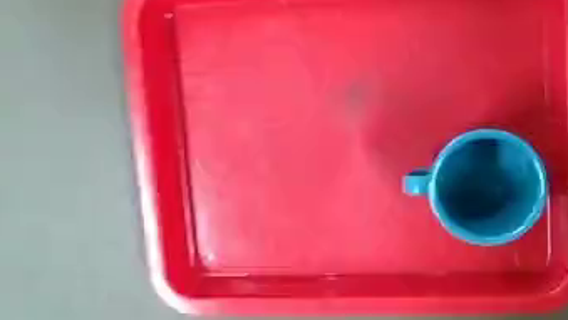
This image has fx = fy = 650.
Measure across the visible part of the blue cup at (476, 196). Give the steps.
Physical size ≈ 7.8 cm
Edge pixels: (441, 224), (535, 151)
Size in the image = √((535 - 441)² + (224 - 151)²) = 119 px
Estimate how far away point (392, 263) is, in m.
0.51
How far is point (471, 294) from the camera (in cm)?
47.9
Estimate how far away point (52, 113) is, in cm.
52.9
